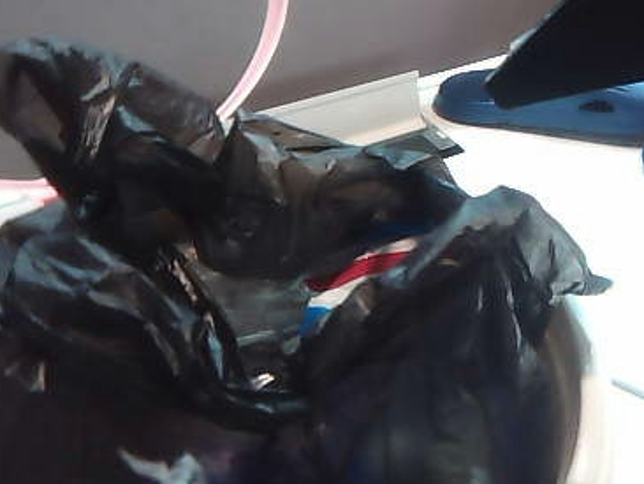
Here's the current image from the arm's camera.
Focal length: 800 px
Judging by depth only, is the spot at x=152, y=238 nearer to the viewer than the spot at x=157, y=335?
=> no
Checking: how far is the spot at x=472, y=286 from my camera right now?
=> The spot at x=472, y=286 sits about 7.5 inches away.
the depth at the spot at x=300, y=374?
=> Close to 7.5 inches.
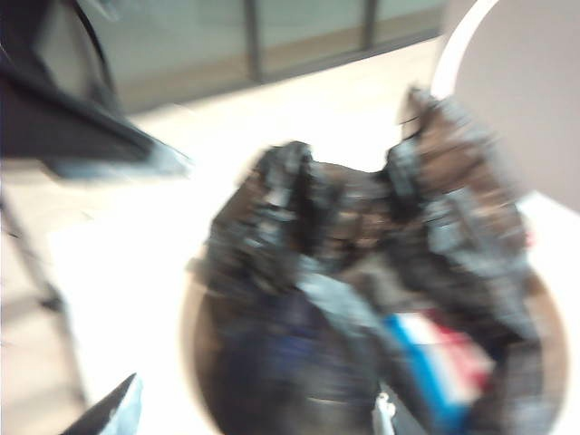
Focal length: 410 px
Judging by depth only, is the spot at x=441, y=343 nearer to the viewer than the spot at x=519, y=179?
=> yes
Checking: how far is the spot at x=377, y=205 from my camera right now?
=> The spot at x=377, y=205 sits about 9.4 inches away.
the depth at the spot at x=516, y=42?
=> Close to 24.7 inches.
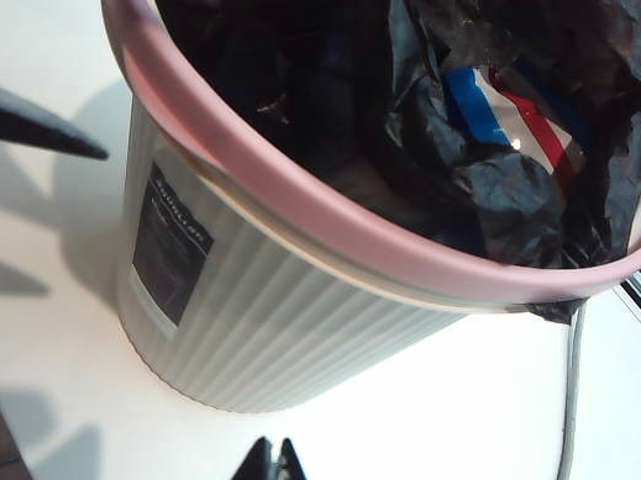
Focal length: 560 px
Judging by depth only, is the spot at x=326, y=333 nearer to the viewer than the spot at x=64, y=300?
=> yes
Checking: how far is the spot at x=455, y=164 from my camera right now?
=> The spot at x=455, y=164 sits about 5.7 inches away.
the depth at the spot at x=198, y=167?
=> Close to 6.6 inches.
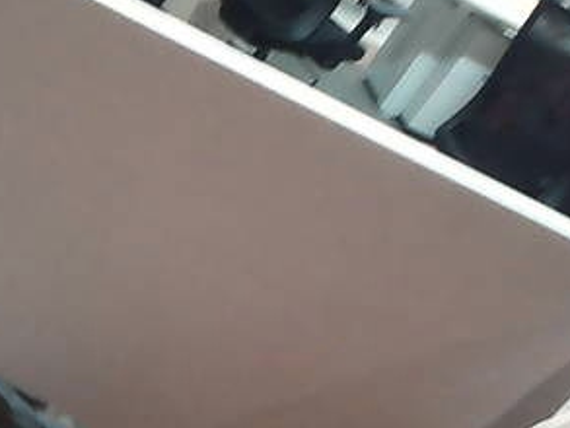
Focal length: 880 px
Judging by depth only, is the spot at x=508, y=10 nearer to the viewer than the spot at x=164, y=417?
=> no
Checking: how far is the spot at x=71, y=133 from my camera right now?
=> The spot at x=71, y=133 sits about 17.9 inches away.
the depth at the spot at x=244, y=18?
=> Close to 125.9 inches.
